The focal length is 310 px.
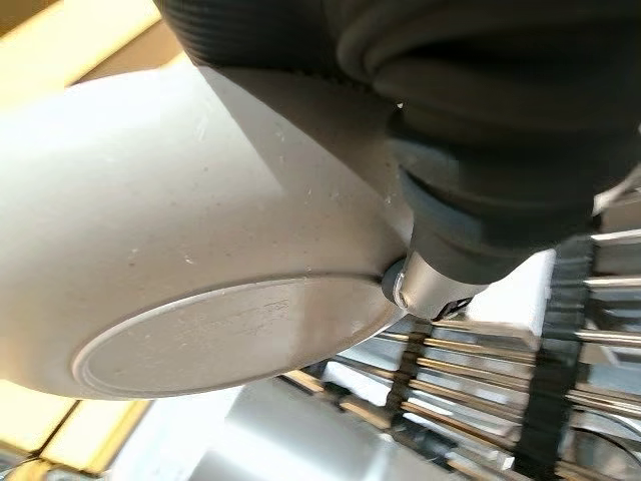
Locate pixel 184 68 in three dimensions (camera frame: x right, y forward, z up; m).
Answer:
(-0.033, 0.073, 0.044)

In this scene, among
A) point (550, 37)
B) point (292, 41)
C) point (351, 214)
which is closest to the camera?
point (550, 37)

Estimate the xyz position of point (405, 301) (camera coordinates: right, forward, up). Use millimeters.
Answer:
(31, 123, -17)

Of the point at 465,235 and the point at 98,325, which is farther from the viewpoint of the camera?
the point at 98,325

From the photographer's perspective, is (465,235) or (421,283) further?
(421,283)

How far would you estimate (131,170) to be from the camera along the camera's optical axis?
2.92 inches

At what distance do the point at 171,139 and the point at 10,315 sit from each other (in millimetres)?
75

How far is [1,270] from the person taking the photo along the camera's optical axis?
0.081 m

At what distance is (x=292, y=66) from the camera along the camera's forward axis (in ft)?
0.245

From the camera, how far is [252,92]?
7.4 cm

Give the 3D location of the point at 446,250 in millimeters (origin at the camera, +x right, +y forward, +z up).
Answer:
(33, 86, 2)

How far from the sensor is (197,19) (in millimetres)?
63

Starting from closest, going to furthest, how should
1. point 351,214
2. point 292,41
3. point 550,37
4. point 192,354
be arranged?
1. point 550,37
2. point 292,41
3. point 351,214
4. point 192,354

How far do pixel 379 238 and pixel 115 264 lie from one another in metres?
0.078

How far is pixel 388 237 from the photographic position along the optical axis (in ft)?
0.350

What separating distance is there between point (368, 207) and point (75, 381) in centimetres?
13.9

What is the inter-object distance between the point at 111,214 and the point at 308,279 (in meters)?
0.060

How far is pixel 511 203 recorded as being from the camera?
2.40 inches

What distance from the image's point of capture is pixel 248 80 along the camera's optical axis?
7.4 centimetres

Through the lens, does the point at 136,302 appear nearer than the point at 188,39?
No

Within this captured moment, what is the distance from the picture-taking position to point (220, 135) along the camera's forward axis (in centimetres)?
7.5

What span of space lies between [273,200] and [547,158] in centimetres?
6.1

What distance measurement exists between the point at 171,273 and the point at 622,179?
11.0cm
